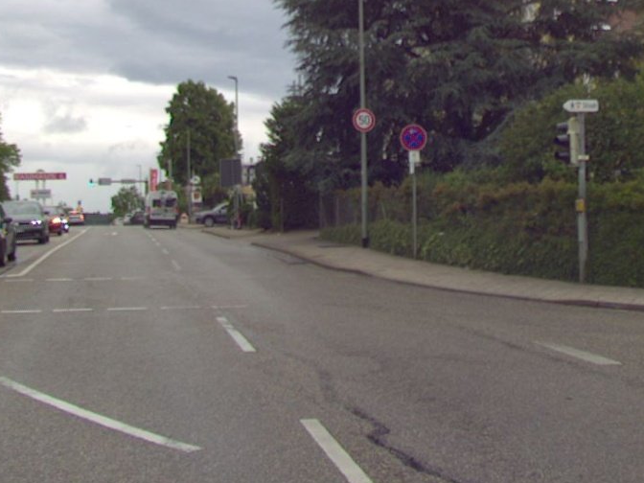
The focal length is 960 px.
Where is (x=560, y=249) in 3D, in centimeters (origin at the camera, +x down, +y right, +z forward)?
(15, 443, 1756)

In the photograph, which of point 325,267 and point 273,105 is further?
point 273,105

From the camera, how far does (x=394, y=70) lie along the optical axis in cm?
2908

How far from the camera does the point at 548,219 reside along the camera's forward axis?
17.9m

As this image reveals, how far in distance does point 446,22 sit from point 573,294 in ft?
54.2

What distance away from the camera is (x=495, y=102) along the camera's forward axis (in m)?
30.9

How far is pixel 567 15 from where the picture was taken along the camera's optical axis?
30679 millimetres

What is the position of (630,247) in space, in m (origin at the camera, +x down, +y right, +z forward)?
(0.10, 5.36, 16.43)

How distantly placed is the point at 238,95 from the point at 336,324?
46.4 metres

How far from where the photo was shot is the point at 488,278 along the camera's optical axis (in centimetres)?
1781

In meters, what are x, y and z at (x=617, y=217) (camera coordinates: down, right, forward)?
(-0.42, 5.21, 16.62)

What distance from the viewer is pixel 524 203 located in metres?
19.9

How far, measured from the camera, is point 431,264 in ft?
66.8

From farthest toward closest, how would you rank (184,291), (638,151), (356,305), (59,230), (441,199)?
(59,230) → (441,199) → (638,151) → (184,291) → (356,305)

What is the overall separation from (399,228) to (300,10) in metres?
11.2

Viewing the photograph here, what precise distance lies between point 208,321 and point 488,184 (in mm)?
12249

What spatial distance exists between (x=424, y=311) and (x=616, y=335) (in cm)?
302

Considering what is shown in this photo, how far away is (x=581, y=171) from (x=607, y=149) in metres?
2.47

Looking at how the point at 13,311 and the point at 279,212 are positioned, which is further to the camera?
the point at 279,212

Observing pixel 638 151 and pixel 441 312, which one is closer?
pixel 441 312

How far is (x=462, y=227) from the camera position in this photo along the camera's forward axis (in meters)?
20.5

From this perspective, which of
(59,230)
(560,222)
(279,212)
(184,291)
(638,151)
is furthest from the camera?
(59,230)

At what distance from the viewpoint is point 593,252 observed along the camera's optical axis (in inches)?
663
